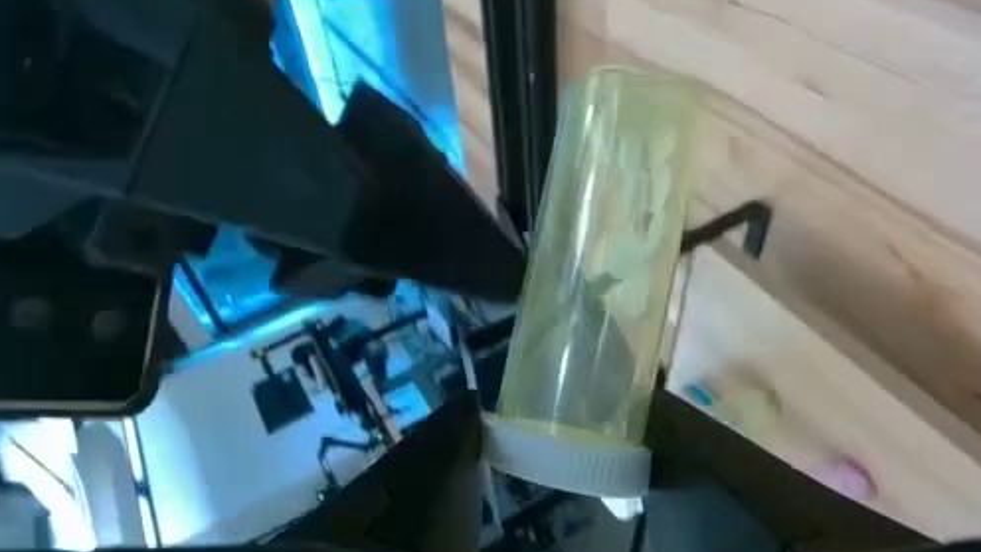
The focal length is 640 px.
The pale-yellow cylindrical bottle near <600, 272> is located 2.9 centimeters from the end effector's fingertips.
